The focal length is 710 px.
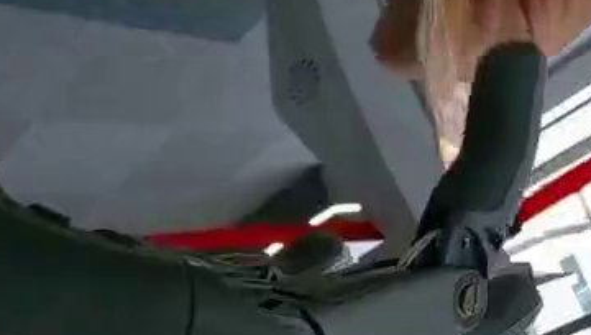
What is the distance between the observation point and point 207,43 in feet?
7.11

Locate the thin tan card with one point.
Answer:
(442,28)

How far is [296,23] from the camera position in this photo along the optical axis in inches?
56.33

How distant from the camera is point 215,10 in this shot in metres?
2.02

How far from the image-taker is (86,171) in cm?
267.1

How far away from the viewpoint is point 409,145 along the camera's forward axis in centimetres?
135.4

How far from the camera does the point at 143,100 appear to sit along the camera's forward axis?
2.34m

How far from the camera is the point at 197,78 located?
7.623ft
